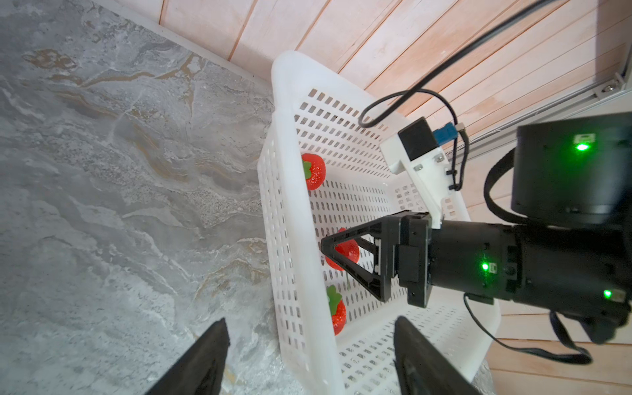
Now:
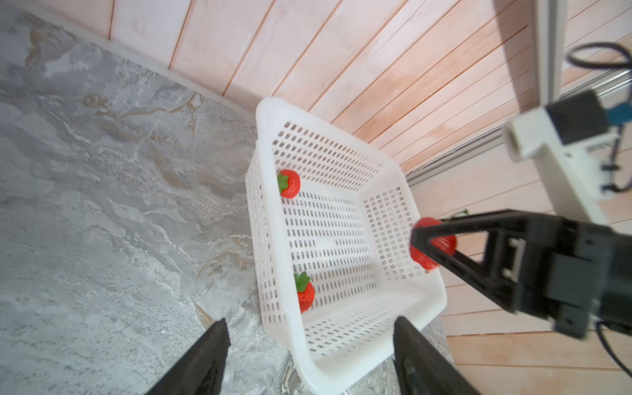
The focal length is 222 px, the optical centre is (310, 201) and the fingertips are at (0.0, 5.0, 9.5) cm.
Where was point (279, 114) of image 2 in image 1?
[302, 77]
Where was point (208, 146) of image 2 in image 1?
[210, 124]
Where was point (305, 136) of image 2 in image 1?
[334, 109]
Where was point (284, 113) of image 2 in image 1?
[308, 76]
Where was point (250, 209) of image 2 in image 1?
[264, 205]
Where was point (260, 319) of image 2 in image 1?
[278, 345]
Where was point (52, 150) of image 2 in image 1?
out of view
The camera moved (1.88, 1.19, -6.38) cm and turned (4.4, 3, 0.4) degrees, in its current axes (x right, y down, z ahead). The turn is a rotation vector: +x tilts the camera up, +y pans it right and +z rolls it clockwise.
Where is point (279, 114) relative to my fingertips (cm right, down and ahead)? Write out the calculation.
Match in image 1: (302, 77)
Lens distortion: small
Without the rotation = (302, 77) rotated by (-4.4, -3, -0.4) degrees = (290, 98)
Disparity in y = 98 - 114 = -16 px
Pixels from centre = 98 - 201 = -103 px
Depth = (focal length * move down - pixels from centre * move ahead) / disparity = (222 * 1.19 - (-103) * (-6.38)) / (-16) = (264.18 - 657.14) / (-16) = -392.96 / (-16) = 24.6 cm
Right of the camera ~ -3.4 cm
Down from the camera ~ -9.1 cm
Offset = (right, down, depth) - fingertips = (-3.4, -9.1, 24.6) - (0.0, 5.0, 9.5) = (-3.4, -14.1, 15.1) cm
Would closing now pinch that exact spot? no
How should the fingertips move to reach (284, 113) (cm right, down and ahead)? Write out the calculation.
Match in image 1: (308, 76)
Lens distortion: small
Without the rotation = (308, 76) rotated by (-4.4, -3, -0.4) degrees = (296, 97)
Disparity in y = 97 - 113 = -16 px
Pixels from centre = 97 - 201 = -104 px
Depth = (focal length * move down - pixels from centre * move ahead) / disparity = (222 * 1.19 - (-104) * (-6.38)) / (-16) = (264.18 - 663.52) / (-16) = -399.34 / (-16) = 25.0 cm
Right of the camera ~ -3.0 cm
Down from the camera ~ -9.3 cm
Offset = (right, down, depth) - fingertips = (-3.0, -9.3, 25.0) - (0.0, 5.0, 9.5) = (-3.0, -14.3, 15.5) cm
Would closing now pinch that exact spot? no
